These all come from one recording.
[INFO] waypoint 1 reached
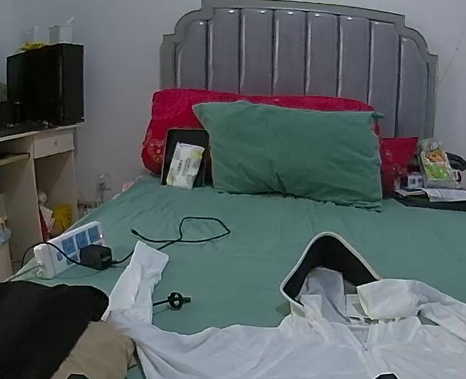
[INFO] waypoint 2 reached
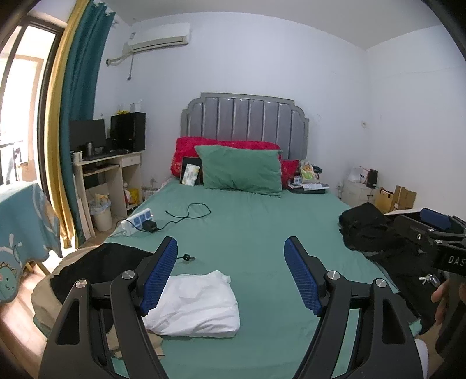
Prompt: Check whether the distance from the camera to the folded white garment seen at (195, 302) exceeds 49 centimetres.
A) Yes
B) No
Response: B

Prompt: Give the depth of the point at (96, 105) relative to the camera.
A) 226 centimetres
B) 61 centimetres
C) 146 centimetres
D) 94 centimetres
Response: C

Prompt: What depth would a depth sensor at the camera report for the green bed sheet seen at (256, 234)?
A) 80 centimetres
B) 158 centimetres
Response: A

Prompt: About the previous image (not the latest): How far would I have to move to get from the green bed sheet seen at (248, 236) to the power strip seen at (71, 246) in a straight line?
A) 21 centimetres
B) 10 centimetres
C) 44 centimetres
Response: C

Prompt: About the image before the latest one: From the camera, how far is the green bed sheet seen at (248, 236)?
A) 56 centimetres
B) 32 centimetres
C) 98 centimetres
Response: C

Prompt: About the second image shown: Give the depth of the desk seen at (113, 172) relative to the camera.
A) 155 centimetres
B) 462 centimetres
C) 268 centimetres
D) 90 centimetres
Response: A

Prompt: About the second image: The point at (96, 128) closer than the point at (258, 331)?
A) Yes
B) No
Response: B

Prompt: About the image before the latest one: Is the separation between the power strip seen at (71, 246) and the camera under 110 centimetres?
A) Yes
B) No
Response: A

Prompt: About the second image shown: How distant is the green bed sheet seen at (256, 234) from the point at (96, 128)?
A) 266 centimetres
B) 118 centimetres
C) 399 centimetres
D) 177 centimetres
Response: D

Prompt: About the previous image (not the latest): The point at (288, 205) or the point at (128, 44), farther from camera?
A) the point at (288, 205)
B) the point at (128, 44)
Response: B

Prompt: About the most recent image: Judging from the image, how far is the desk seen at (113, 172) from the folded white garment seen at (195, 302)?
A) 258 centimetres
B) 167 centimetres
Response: B

